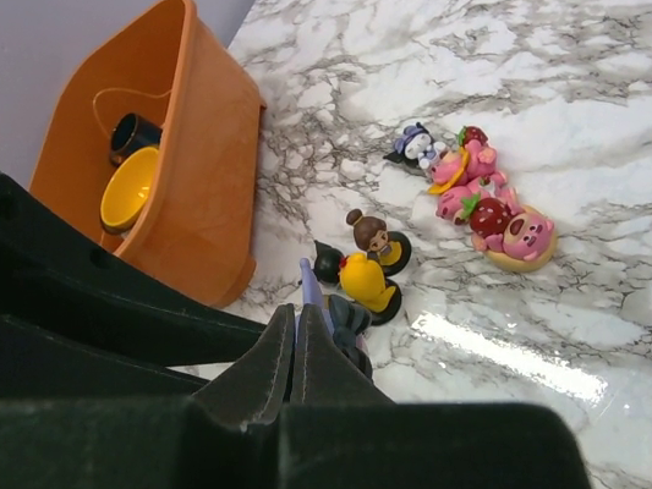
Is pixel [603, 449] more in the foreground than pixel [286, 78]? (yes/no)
yes
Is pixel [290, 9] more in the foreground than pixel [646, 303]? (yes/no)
no
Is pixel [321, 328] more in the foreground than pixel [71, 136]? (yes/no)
yes
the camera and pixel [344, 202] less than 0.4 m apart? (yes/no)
no
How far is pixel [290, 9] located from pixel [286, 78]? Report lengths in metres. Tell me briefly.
From pixel [290, 9] to pixel [286, 78] it is 0.150 m.
